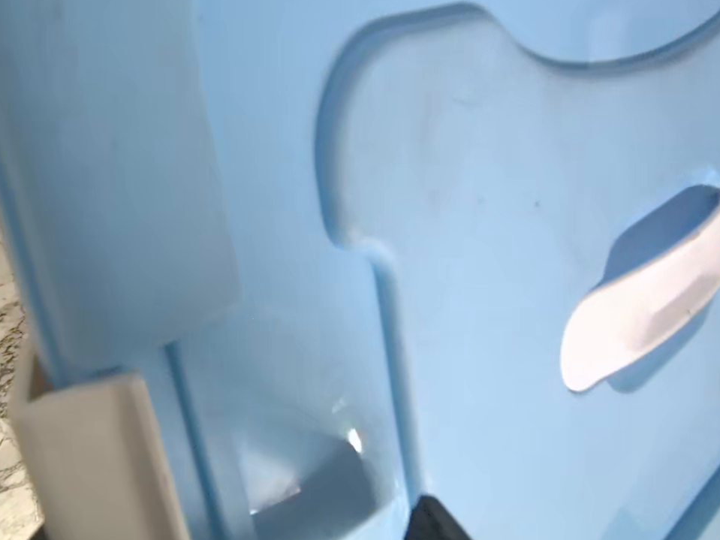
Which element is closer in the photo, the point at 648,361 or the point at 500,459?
the point at 500,459

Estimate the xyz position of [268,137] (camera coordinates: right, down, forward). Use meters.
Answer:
(-0.014, -0.018, 0.073)

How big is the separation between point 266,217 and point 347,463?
48 millimetres

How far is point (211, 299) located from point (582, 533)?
146 millimetres

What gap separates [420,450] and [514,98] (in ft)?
0.231

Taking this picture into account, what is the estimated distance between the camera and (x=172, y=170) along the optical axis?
60 mm

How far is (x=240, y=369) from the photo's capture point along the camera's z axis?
0.251ft

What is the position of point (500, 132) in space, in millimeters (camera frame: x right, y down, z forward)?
(27, -26, 110)

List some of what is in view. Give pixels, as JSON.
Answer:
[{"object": "white latch", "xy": [97, 481]}]

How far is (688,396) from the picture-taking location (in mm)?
201

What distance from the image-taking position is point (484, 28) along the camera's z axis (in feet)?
0.333

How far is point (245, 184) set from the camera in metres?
0.071

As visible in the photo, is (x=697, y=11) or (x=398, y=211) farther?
(x=697, y=11)

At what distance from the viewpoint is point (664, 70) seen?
153 mm

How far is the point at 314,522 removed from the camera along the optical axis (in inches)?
3.68

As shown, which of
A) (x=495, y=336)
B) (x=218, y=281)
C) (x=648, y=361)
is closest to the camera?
(x=218, y=281)

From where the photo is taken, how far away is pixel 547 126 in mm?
121

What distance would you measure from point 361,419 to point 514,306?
0.154ft
